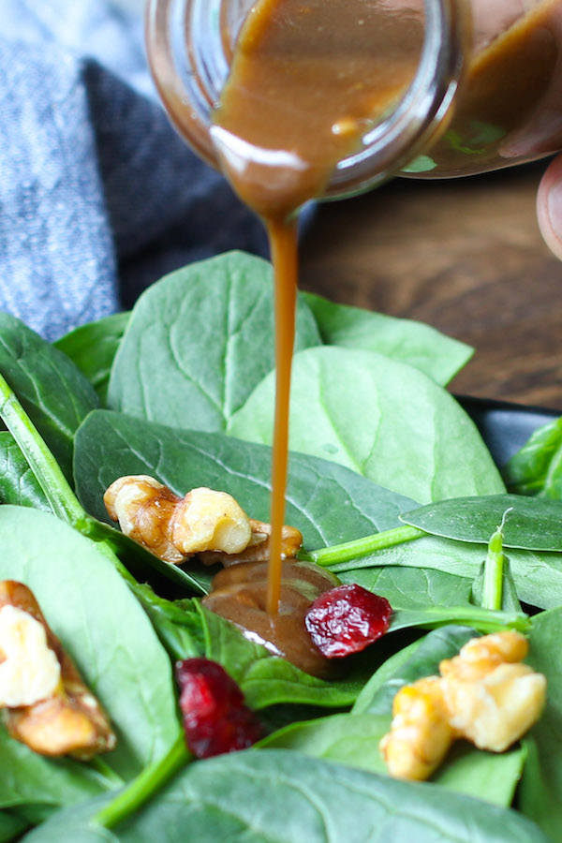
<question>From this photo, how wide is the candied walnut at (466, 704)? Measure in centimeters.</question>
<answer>1.4 centimeters.</answer>
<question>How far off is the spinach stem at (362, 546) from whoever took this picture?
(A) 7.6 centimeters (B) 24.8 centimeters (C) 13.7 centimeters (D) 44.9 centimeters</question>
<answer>B</answer>
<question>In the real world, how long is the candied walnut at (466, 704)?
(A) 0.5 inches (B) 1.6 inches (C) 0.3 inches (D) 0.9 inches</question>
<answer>D</answer>
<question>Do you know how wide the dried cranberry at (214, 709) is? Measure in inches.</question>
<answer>0.4 inches.</answer>
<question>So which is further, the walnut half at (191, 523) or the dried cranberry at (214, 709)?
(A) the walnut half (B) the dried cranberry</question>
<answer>A</answer>
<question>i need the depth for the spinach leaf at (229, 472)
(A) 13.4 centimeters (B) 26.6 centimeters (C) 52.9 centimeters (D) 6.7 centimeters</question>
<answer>B</answer>
